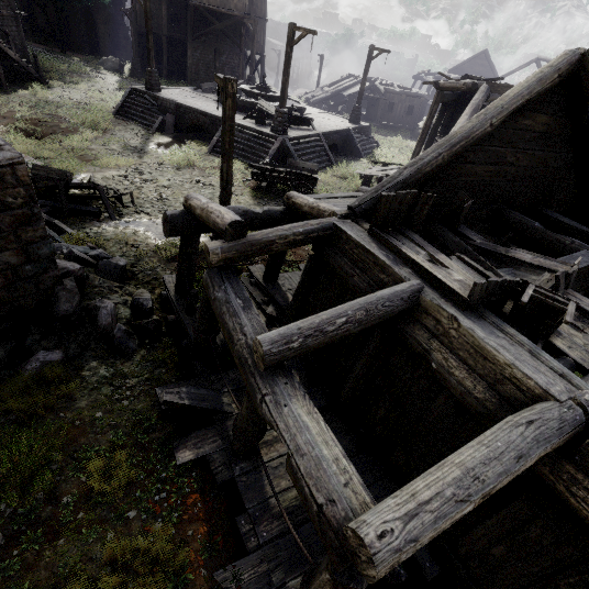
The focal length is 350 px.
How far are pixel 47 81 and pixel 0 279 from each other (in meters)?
28.6

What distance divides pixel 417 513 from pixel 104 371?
20.5ft

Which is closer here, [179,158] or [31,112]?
[179,158]

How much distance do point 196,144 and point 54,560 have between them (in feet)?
66.5

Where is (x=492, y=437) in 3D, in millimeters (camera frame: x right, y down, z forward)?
(1806, 1312, 3086)

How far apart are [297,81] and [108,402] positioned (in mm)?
85814

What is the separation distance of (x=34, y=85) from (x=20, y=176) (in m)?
24.8

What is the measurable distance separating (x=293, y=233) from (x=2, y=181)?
4.60 m

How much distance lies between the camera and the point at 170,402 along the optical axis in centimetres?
577

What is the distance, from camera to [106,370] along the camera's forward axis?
6856 millimetres

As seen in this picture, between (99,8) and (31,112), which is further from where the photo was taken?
(99,8)

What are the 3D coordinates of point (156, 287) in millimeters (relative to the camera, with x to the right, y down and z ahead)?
(-3690, -154, 9541)

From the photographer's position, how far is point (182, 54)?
39.4 m

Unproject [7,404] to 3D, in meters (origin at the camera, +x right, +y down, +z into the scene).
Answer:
(-4.49, 1.75, 5.49)

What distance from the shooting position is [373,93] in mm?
37686

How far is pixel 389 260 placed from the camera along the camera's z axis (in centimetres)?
540

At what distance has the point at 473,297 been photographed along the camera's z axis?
14.6 feet

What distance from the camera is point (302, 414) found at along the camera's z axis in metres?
3.80

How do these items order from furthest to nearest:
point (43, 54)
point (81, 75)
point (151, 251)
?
point (43, 54) > point (81, 75) > point (151, 251)

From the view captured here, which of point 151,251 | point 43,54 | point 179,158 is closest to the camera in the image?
point 151,251

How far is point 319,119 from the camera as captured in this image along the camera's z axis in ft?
86.1

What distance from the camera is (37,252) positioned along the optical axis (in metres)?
6.50

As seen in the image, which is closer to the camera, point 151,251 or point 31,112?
point 151,251
